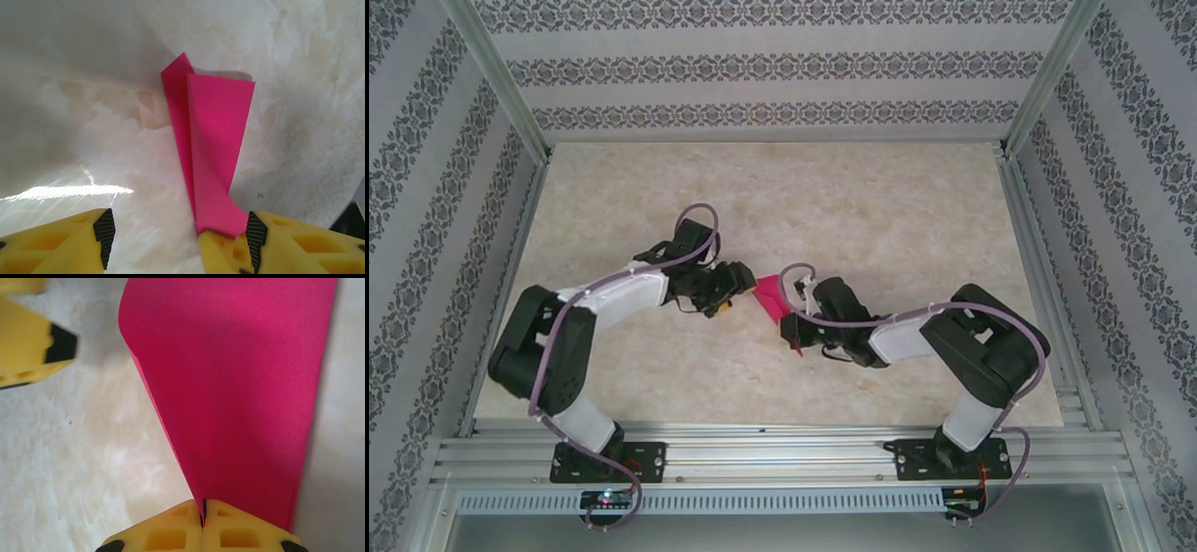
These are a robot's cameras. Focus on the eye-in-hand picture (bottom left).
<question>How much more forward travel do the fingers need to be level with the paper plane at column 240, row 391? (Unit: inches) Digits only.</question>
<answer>1.1</answer>
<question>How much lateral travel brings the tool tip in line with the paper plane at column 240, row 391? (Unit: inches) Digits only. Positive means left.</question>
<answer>-0.6</answer>
